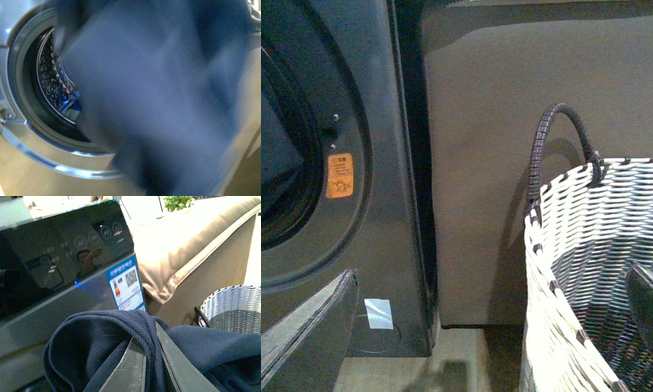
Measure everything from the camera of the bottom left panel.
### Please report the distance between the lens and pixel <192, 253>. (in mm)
509 mm

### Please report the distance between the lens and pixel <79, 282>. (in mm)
237 mm

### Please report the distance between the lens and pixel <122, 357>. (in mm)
68 mm

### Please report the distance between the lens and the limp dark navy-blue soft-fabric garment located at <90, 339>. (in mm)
107 mm

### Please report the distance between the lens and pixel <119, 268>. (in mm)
281 mm

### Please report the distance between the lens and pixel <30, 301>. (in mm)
198 mm

